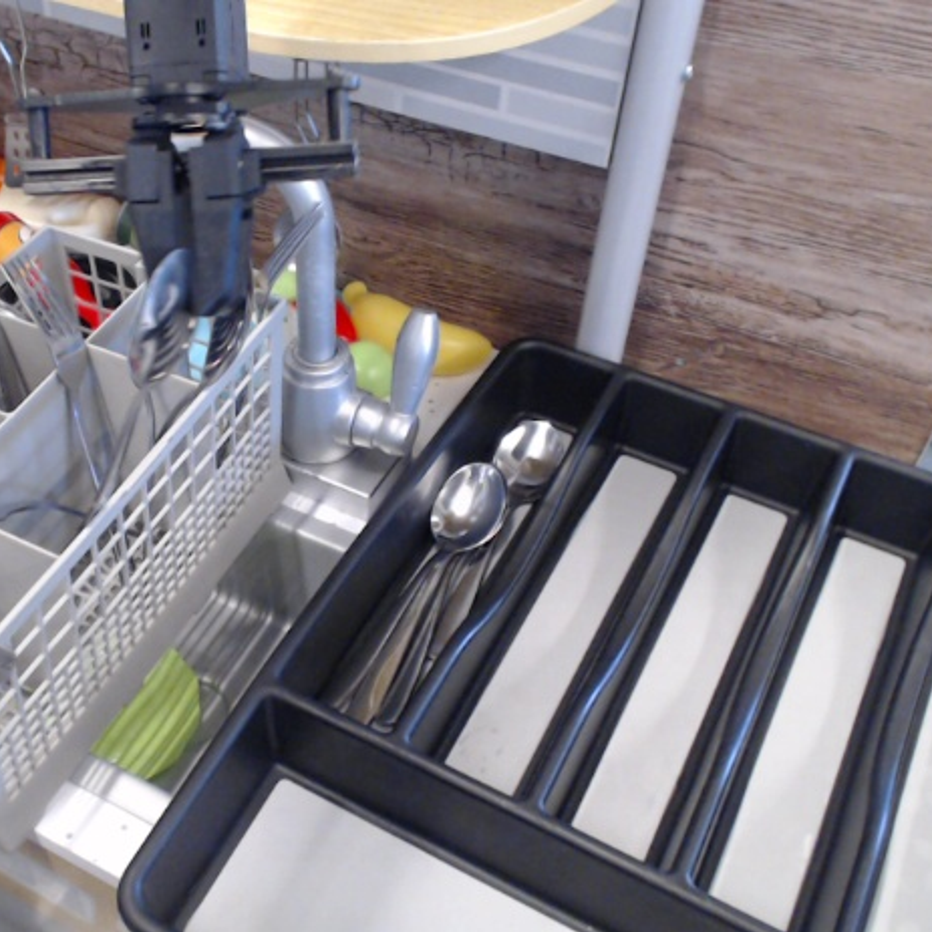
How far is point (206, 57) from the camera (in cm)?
35.0
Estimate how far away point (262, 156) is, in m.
0.360
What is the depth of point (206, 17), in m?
0.348
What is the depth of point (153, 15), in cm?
34.9
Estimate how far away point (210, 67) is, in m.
0.351
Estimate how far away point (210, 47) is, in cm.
34.9
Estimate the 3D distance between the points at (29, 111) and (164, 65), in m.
0.045
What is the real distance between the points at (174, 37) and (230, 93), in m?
0.022
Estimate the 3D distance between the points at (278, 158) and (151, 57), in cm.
4.6
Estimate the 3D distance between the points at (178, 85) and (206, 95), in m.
0.009
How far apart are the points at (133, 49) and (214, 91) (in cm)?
2.6
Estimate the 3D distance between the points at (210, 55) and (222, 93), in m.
0.011
